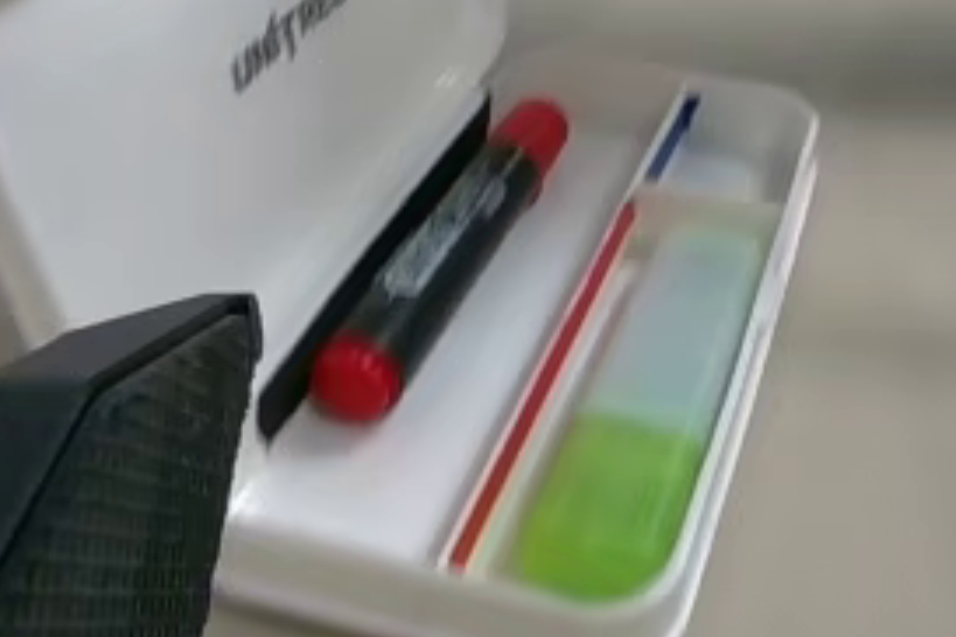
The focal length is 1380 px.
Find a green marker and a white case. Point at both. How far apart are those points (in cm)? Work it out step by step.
Green marker: pixel (604, 523), depth: about 24.1 cm
White case: pixel (190, 75), depth: about 22.9 cm
Difference in the image plane: about 10.3 cm
Depth difference = 24.1 - 22.9 = 1.2 cm
Straight-line distance = sqrt(difference in the image plane^2 + depth difference^2) = sqrt(10.3^2 + 1.2^2) = 10.4 cm
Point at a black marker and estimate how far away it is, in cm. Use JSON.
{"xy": [362, 372], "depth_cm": 25.4}
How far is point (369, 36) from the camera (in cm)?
28.8
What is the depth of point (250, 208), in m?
0.245
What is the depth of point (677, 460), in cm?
25.5
